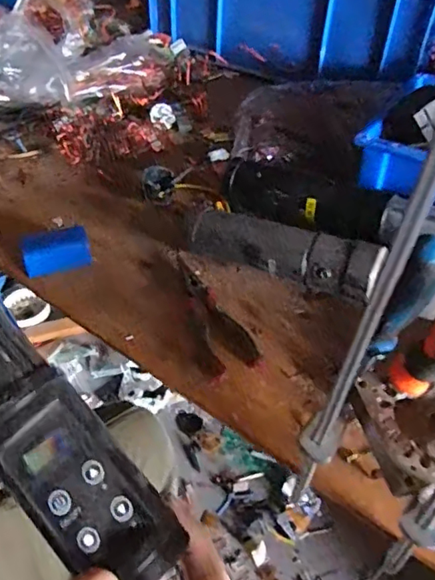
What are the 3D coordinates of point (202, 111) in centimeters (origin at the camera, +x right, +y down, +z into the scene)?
(-2.2, -25.9, 75.5)

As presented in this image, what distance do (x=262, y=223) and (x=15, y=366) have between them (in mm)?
339

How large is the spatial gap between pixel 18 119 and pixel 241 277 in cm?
42.8

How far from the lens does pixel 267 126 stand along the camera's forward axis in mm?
678

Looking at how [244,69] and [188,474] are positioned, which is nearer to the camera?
[244,69]

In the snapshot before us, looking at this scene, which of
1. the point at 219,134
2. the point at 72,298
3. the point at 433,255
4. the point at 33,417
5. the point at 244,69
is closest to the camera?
the point at 33,417

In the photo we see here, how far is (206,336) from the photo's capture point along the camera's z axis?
1.620 feet

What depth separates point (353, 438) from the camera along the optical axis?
44.2cm

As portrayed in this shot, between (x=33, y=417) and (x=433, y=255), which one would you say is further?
(x=433, y=255)

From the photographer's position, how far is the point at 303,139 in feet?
2.23

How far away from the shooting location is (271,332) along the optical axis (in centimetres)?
51.0

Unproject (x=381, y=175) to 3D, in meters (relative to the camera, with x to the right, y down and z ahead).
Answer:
(0.176, -0.124, 0.580)

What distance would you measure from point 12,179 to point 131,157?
0.16 m

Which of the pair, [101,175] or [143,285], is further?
[101,175]

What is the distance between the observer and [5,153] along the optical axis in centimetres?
70.6

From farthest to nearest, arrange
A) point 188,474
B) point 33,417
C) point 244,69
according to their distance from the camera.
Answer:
point 188,474 → point 244,69 → point 33,417

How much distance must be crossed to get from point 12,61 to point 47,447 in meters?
0.65

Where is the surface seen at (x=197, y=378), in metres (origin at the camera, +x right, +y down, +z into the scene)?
(-0.018, 0.077, 0.471)

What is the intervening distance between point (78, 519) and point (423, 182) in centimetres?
19.5

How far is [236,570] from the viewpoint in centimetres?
103.9

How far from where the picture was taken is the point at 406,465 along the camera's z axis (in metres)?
0.33

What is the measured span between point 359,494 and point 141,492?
233mm

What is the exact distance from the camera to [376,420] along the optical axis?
1.154 feet
